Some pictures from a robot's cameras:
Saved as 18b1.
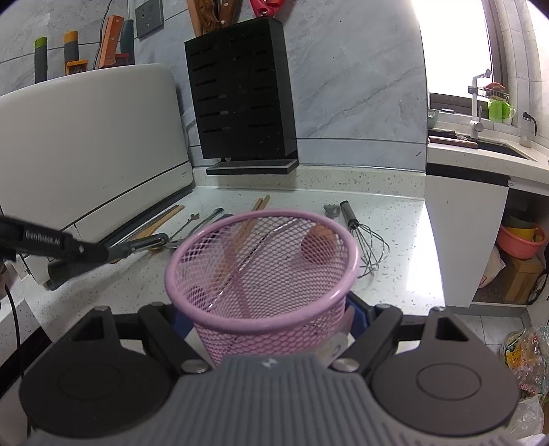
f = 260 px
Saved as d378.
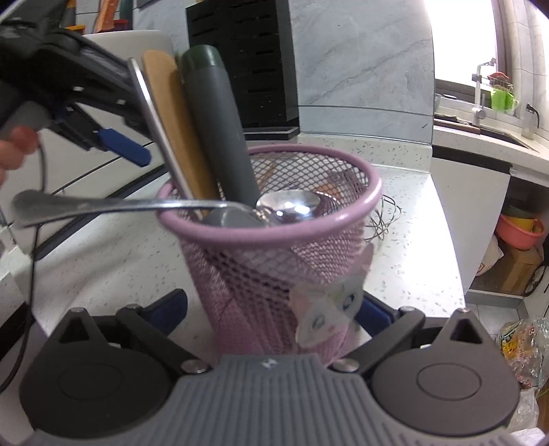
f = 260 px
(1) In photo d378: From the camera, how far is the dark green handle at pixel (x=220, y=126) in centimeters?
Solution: 9
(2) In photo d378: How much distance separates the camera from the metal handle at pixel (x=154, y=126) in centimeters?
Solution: 8
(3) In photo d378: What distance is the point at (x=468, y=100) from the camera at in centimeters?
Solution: 100
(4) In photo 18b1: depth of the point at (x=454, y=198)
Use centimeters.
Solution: 72
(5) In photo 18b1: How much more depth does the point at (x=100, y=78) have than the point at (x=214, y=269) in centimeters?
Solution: 14
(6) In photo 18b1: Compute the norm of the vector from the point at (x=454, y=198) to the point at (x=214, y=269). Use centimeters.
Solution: 90
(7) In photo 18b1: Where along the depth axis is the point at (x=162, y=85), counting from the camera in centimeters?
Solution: 38
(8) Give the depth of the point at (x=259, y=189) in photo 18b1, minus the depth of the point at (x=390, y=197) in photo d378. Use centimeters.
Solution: 19
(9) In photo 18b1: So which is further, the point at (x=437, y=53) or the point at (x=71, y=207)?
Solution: point at (x=437, y=53)
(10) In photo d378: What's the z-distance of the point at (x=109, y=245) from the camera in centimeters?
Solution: 24
